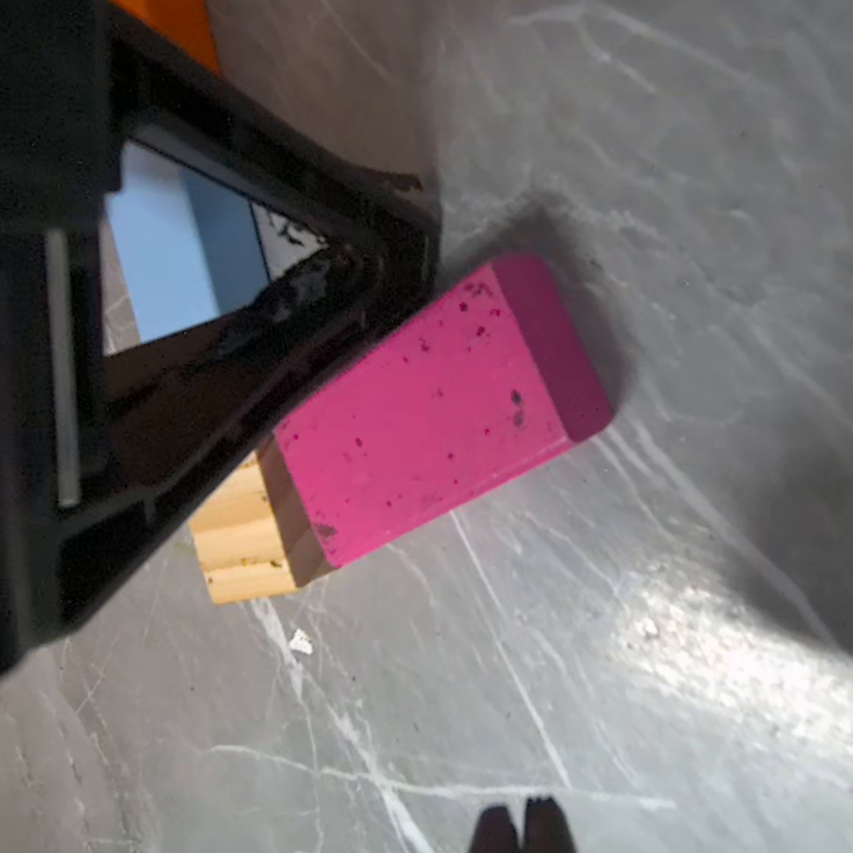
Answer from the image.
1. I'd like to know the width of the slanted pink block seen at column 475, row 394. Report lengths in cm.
Somewhere near 2.8 cm.
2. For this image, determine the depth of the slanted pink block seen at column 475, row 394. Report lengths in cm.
The camera is 11.9 cm from the slanted pink block seen at column 475, row 394.
